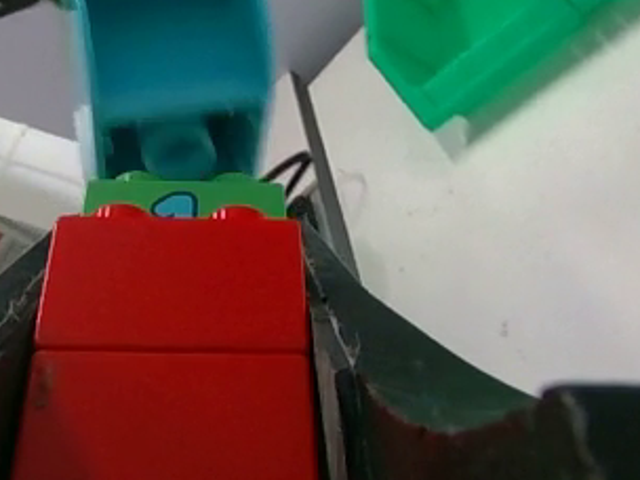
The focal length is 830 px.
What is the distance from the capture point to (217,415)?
9.3cm

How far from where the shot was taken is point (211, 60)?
0.138 m

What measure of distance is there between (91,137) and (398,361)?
7.8 centimetres

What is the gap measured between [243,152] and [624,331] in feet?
0.996

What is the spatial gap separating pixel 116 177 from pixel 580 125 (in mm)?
394

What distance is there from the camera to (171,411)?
3.65 inches

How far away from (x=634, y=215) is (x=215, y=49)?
0.341 m

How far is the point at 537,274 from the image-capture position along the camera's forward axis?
0.464 meters

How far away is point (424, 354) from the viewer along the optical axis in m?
0.089

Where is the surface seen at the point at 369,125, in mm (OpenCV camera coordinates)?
(39, -93, 673)

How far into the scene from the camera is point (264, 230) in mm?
110

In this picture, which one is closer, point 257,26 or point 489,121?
point 257,26

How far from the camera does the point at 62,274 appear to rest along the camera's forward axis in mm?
104

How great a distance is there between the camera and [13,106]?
804 mm

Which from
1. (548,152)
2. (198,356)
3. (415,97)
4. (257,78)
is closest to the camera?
(198,356)

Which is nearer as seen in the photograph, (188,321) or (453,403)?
(453,403)

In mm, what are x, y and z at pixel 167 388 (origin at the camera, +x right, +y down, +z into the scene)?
(-17, 17, 94)

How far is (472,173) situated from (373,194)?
0.099m

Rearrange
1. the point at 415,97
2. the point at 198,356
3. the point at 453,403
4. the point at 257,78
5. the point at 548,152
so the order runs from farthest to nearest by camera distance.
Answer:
the point at 415,97 > the point at 548,152 > the point at 257,78 > the point at 198,356 > the point at 453,403

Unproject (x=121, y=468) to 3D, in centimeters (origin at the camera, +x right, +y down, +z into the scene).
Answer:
(-2.1, 2.4, 8.9)

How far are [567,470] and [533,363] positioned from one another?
420 millimetres

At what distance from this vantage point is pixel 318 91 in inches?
30.59

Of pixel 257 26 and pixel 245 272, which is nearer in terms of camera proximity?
pixel 245 272
